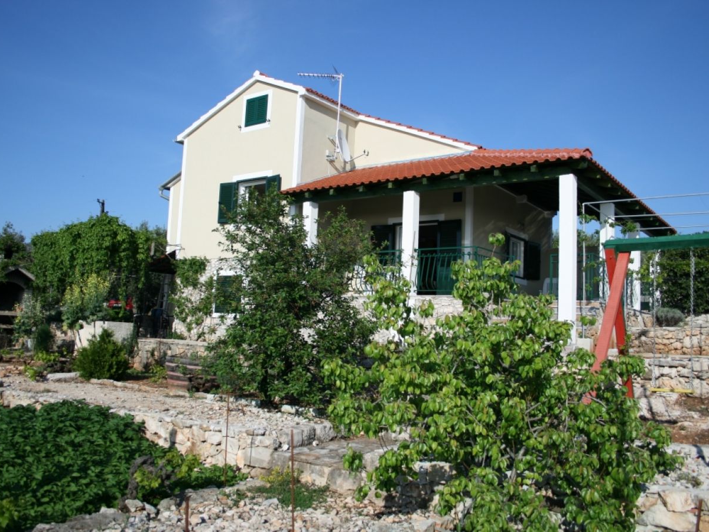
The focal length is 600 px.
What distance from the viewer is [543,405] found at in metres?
4.30

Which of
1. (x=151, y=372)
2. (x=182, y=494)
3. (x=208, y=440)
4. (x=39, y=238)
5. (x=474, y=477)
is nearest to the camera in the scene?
(x=474, y=477)

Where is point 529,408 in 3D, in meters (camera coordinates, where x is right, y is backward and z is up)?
(1.29, -4.41, -1.05)

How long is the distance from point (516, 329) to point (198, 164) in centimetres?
1323

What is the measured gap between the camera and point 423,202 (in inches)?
547

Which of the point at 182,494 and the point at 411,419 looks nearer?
the point at 411,419

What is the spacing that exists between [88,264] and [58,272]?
0.96 meters

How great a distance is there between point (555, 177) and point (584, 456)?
6.86m

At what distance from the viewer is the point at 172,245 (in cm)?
1633

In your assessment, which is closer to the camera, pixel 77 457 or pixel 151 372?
pixel 77 457

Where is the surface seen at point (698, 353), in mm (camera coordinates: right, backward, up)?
(6013, -10492, -1524)

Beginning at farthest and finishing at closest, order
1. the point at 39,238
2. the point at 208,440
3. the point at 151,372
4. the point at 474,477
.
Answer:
1. the point at 39,238
2. the point at 151,372
3. the point at 208,440
4. the point at 474,477

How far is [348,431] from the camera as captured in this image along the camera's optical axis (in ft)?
15.6

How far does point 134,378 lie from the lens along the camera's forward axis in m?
12.4

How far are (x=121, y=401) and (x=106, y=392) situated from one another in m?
1.10

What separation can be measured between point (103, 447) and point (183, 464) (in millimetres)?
877

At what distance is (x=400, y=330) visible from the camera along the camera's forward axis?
4757 millimetres

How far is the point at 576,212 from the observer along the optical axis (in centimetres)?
969

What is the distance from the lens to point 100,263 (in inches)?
602

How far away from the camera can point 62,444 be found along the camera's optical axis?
630 cm

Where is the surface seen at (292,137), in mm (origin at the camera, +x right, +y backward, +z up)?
(-1476, -14104, 3043)

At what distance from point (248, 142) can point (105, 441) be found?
9.77m

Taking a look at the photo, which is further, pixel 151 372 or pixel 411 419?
pixel 151 372
